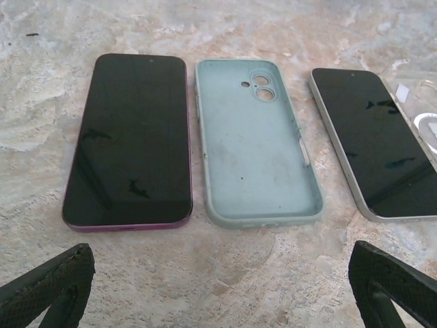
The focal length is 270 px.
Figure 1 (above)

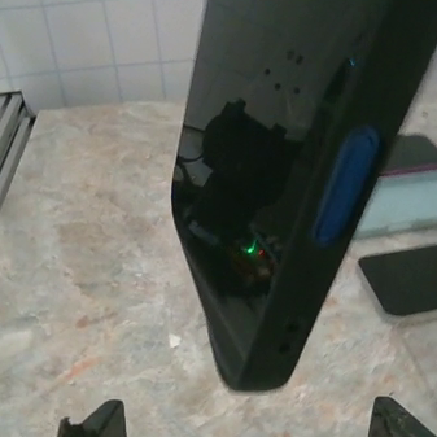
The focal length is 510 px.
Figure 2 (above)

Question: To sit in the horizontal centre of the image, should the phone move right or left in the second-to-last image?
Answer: Right.

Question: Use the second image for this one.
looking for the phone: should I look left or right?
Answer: Right.

